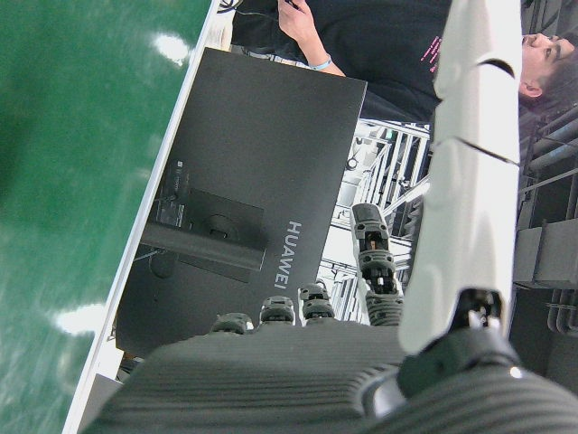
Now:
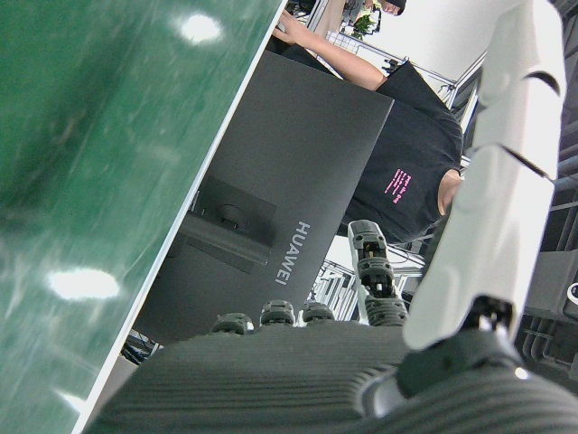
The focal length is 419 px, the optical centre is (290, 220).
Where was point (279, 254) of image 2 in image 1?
[274, 258]
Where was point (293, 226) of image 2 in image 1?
[284, 227]
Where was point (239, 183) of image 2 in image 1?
[223, 191]
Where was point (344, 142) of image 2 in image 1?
[323, 133]
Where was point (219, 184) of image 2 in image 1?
[202, 196]
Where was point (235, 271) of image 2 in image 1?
[232, 282]
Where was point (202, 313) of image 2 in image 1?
[205, 330]
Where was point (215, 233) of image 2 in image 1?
[203, 245]
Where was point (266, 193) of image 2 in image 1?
[252, 197]
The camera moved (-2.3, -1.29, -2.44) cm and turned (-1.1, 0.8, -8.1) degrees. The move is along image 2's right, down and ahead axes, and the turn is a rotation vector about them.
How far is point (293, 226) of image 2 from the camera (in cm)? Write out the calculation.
Same point in image 1: (284, 227)
Lens distortion: small
With the camera's turn undone = (284, 227) rotated by (1.1, -0.8, 8.1) degrees = (278, 218)
Disparity in x = 278 - 293 = -15 px
Pixels from centre = 278 - 290 = -12 px
Depth = (focal length * move right - pixels from centre * move ahead) / disparity = (419 * (-2.3) - (-12) * (-2.44)) / (-15) = (-963.7 - 29.28) / (-15) = -992.98 / (-15) = 66.2 cm
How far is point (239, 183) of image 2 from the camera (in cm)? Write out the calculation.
Same point in image 1: (223, 191)
Lens distortion: small
With the camera's turn undone = (223, 191) rotated by (1.1, -0.8, 8.1) degrees = (222, 173)
Disparity in x = 222 - 239 = -17 px
Pixels from centre = 222 - 290 = -68 px
Depth = (focal length * move right - pixels from centre * move ahead) / disparity = (419 * (-2.3) - (-68) * (-2.44)) / (-17) = (-963.7 - 165.92) / (-17) = -1129.62 / (-17) = 66.4 cm
